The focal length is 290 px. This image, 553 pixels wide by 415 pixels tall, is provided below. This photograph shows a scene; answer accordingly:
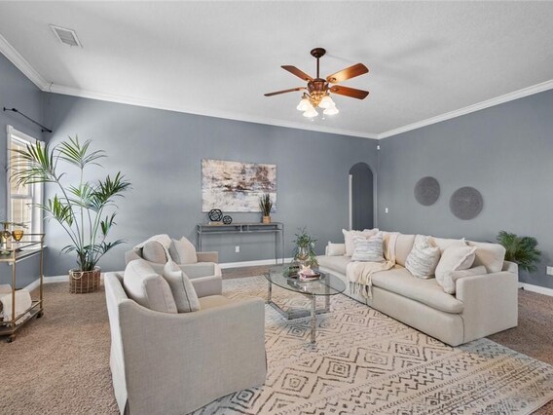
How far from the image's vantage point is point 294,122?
6137 millimetres

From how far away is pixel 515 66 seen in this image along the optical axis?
3.51m

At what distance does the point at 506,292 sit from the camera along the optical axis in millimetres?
2708

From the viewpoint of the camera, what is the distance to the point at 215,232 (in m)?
5.54

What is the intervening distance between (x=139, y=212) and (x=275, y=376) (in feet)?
12.9

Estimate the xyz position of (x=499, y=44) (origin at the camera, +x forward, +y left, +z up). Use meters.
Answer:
(3.01, -2.43, 1.77)

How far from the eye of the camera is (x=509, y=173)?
14.7 feet

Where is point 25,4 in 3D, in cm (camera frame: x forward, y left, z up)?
(268, 225, 183)

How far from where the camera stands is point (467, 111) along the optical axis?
16.6 ft

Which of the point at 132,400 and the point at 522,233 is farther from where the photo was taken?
the point at 522,233

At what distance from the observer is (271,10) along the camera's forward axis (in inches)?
102

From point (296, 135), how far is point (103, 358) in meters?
5.09

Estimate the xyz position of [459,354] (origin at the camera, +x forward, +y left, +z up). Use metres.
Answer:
(2.34, -1.53, -1.23)

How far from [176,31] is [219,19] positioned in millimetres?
524

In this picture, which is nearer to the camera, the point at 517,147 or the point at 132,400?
the point at 132,400

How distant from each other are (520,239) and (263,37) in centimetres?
453

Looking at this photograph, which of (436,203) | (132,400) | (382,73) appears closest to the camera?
(132,400)

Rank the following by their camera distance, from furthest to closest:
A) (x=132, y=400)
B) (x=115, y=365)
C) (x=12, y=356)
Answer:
(x=12, y=356) → (x=115, y=365) → (x=132, y=400)

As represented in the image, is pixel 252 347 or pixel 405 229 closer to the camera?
pixel 252 347

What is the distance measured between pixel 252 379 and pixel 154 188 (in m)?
4.05

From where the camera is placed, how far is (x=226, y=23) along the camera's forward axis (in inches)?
111

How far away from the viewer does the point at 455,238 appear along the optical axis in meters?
5.30

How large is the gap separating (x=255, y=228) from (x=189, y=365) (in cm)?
414
